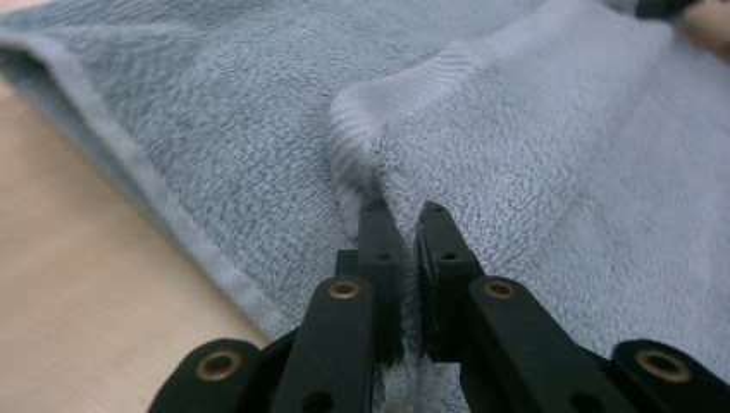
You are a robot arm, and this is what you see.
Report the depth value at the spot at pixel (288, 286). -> approximately 0.098 m
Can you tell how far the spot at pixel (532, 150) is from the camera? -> approximately 0.171 m
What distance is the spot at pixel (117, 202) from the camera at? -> approximately 0.100 m
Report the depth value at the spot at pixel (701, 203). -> approximately 0.204 m
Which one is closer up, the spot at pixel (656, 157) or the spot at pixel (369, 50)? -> the spot at pixel (369, 50)
